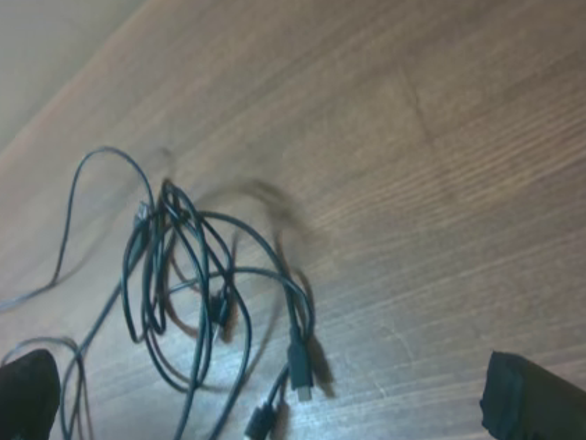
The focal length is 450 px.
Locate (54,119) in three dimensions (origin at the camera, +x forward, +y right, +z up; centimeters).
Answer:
(54.5, -29.6, 12.5)

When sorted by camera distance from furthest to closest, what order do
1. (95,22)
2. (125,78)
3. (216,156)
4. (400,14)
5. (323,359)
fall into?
(95,22) > (125,78) > (216,156) > (400,14) > (323,359)

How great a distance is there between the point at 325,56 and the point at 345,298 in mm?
166

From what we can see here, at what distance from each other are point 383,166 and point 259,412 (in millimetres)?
157

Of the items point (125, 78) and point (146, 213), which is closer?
point (146, 213)

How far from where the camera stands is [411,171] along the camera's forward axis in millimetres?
249

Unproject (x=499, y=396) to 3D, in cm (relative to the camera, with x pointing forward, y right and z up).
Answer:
(9.5, 4.3, -3.7)

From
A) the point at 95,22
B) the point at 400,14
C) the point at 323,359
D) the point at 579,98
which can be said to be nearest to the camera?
the point at 579,98

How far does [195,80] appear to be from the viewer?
0.39 meters

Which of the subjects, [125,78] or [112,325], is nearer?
[112,325]

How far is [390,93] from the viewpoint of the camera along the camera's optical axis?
0.27 metres

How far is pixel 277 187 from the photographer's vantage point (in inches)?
11.92

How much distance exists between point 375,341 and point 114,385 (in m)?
0.22

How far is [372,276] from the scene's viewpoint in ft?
0.81

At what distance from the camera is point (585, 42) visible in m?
0.21

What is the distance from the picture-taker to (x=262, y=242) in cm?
29.4

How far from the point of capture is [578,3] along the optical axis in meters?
0.22

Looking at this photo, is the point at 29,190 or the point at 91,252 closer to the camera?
the point at 91,252

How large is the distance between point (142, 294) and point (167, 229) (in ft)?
0.18

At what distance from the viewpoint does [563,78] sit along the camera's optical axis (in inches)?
8.50

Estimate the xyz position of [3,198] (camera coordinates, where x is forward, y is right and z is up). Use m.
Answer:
(0.575, -0.380, 0.028)

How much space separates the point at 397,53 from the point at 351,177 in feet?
0.27

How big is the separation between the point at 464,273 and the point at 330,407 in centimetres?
9.8
